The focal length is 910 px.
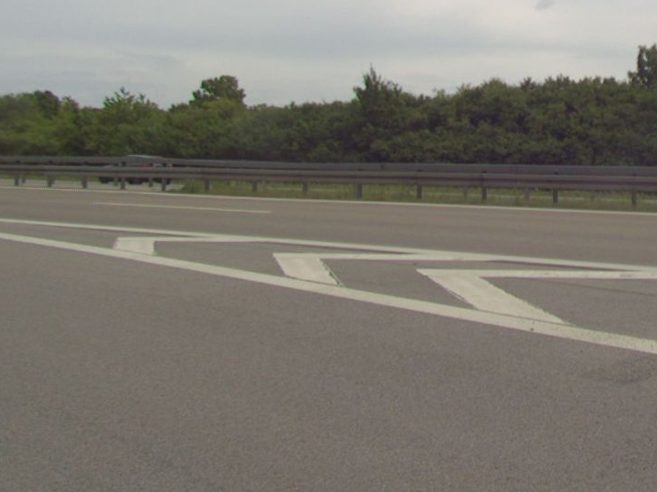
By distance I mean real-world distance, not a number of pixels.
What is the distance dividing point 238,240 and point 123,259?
2228mm

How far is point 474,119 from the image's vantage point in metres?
47.1

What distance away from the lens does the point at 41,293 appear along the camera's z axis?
32.9 feet

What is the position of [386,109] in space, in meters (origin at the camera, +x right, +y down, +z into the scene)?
(3.02, -7.01, 49.03)

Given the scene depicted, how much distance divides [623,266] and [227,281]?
170 inches

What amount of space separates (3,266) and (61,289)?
229 cm

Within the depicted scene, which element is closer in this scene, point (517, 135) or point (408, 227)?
point (408, 227)

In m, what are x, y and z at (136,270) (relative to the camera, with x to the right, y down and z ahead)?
(-2.11, 0.24, 11.30)

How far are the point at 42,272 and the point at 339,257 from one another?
3.36m

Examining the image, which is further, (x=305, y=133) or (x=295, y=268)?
(x=305, y=133)

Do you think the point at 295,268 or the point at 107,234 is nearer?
the point at 295,268

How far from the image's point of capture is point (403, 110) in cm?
5000

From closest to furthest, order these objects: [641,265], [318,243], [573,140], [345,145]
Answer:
[641,265] → [318,243] → [573,140] → [345,145]

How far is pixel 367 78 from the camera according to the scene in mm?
49514

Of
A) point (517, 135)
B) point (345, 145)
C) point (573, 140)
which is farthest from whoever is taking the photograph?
point (345, 145)

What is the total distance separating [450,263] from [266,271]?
2.11m

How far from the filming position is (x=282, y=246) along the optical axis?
13.3 m

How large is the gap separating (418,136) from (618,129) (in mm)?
11565

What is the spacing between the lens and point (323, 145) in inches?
2045

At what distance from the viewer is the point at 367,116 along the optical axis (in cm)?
4970

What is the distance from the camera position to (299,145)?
5206 centimetres

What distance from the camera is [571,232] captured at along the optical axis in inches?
567

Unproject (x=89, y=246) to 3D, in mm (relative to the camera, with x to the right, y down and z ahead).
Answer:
(-3243, -34, 13958)
